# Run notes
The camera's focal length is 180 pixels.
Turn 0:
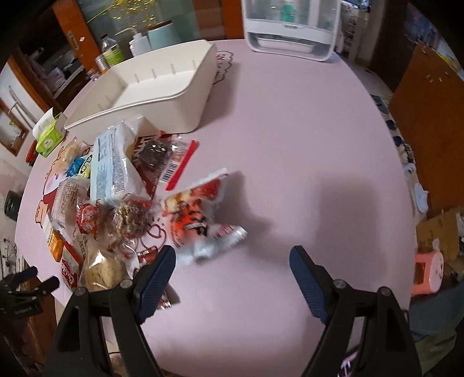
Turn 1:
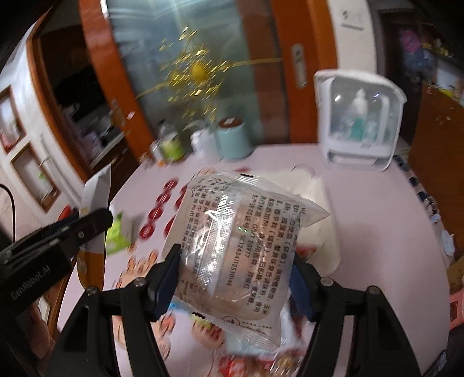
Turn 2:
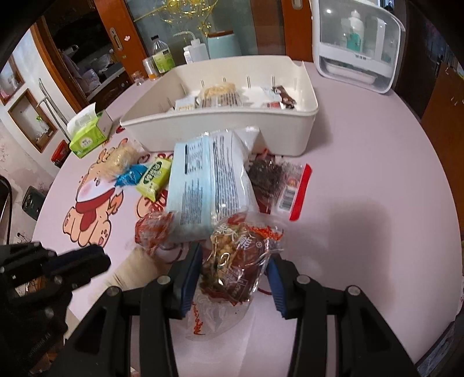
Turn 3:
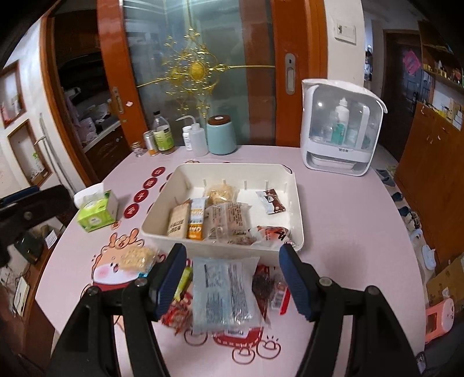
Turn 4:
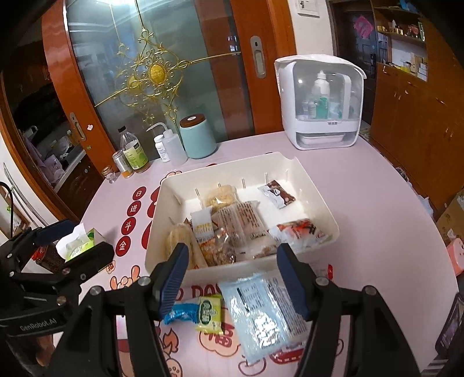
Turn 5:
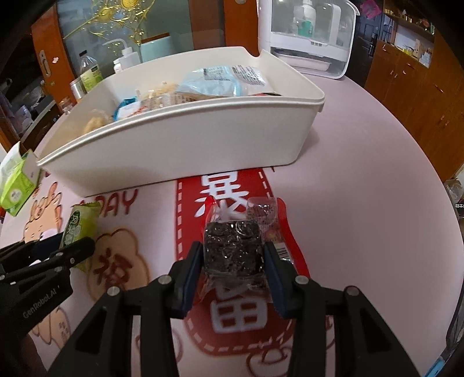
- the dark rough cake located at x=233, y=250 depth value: 0.107 m
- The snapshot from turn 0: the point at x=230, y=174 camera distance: 0.237 m
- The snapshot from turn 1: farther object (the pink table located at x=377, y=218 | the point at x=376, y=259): the pink table located at x=377, y=218
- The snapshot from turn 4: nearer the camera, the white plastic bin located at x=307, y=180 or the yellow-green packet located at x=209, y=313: the yellow-green packet
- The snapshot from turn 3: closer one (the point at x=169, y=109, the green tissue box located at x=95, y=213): the green tissue box located at x=95, y=213
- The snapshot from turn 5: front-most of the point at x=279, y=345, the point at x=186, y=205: the point at x=279, y=345
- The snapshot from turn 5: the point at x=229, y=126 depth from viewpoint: 0.129 m
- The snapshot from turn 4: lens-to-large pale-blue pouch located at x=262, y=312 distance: 0.217 m
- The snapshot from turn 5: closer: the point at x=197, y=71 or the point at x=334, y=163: the point at x=334, y=163
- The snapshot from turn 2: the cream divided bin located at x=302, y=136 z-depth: 0.205 m
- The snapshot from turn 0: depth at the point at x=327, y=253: 0.188 m
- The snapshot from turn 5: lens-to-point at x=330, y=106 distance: 0.272 m
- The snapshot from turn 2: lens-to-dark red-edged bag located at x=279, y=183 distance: 0.224 m
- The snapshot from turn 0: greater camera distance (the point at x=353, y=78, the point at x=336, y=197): the point at x=353, y=78
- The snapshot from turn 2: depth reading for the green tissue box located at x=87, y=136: 0.348 m
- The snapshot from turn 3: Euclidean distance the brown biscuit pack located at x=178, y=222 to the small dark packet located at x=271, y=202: 0.232 m
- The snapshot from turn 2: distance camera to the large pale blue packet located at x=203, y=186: 0.203 m
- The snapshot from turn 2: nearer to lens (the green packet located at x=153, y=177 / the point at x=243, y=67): the green packet located at x=153, y=177
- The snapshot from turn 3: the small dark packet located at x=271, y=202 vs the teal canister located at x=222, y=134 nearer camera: the small dark packet
